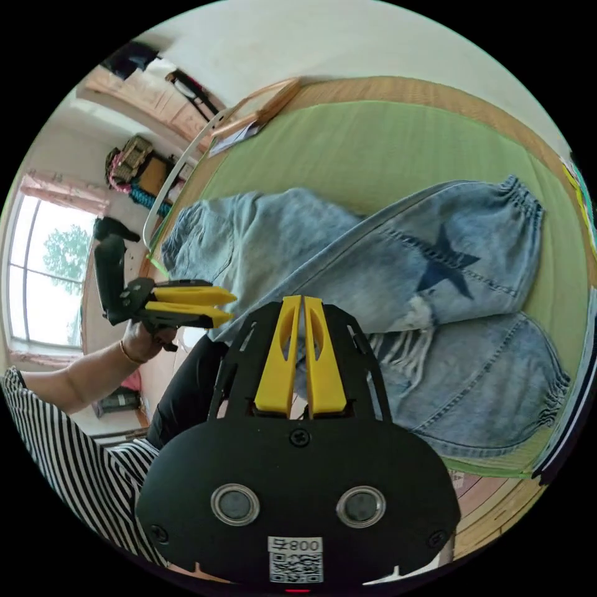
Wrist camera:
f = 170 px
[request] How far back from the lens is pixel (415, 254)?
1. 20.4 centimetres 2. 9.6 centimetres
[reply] 1
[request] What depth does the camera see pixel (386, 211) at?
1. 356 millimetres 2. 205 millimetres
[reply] 2
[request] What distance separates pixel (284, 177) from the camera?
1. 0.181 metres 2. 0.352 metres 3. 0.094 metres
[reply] 2
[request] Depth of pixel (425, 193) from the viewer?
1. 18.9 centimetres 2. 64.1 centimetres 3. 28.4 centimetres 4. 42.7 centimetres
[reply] 1
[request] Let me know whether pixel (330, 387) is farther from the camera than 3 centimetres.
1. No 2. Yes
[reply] 2
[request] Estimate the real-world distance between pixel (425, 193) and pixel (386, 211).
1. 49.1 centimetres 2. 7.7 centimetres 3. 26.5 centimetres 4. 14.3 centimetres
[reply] 2
